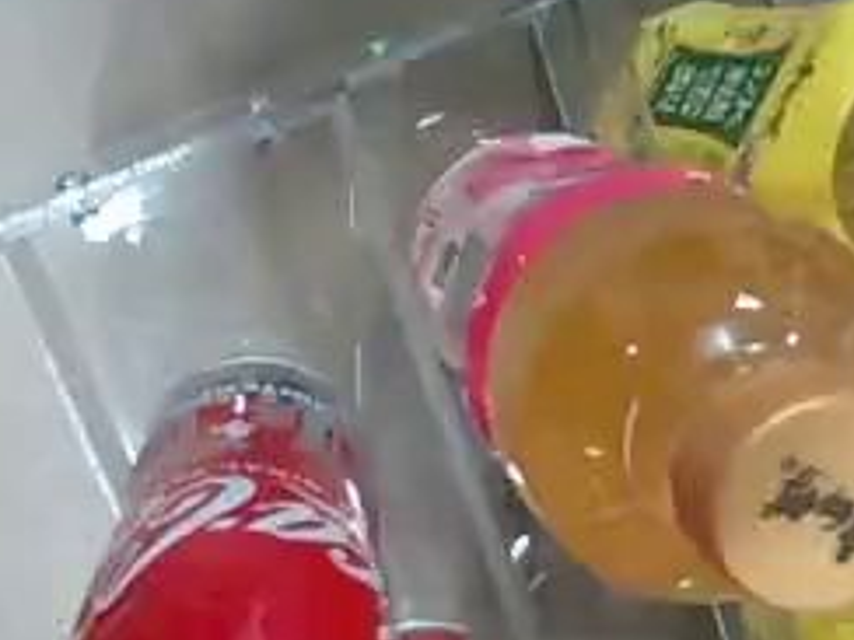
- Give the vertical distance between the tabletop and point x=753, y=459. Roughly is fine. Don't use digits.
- Thirty centimetres.
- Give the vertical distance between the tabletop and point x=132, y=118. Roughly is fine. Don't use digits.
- Zero centimetres.
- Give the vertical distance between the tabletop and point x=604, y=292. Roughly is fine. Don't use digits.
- Twenty-five centimetres.
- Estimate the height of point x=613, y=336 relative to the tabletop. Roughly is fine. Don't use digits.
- Twenty-six centimetres.
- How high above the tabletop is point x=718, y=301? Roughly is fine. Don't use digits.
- Twenty-six centimetres.
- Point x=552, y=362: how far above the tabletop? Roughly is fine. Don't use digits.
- Twenty-five centimetres.
